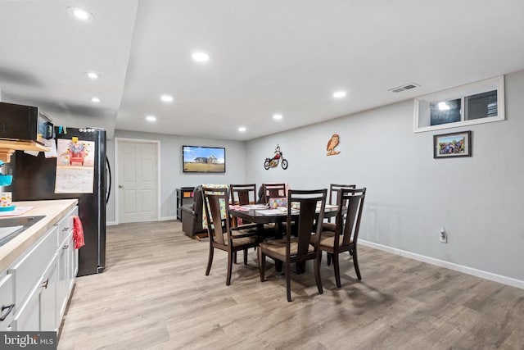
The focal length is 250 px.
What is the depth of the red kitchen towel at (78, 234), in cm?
254.1
